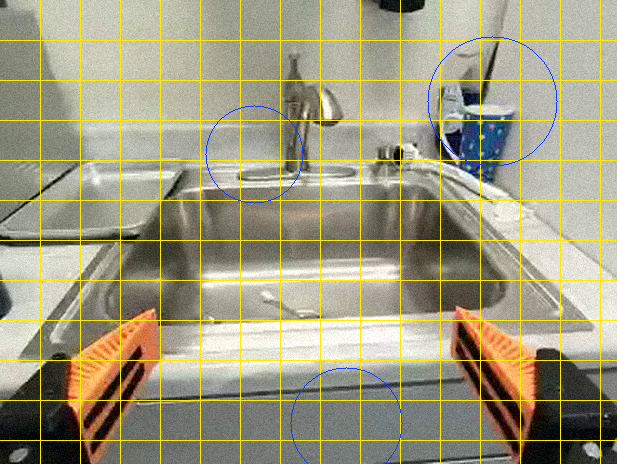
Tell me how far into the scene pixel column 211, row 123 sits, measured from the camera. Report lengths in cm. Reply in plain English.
I'd say 86.3 centimetres.
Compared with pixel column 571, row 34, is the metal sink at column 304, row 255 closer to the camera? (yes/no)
no
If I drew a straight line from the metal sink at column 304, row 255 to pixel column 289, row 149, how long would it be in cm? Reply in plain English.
That's roughly 23.7 centimetres.
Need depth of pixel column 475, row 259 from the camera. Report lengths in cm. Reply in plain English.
Maybe 58.1 centimetres.
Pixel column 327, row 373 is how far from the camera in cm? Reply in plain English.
That's 38.9 centimetres.
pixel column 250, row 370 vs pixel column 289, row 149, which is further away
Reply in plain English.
Pixel column 289, row 149 is the farther one.
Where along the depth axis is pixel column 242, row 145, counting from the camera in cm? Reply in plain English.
It's about 86.6 centimetres away.
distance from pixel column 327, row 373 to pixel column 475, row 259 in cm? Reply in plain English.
Around 32.5 centimetres.
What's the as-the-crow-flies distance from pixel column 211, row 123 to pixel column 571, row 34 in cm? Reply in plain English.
69.9 centimetres or so.
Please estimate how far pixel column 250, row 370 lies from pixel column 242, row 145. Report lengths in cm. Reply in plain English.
My estimate is 60.2 centimetres.
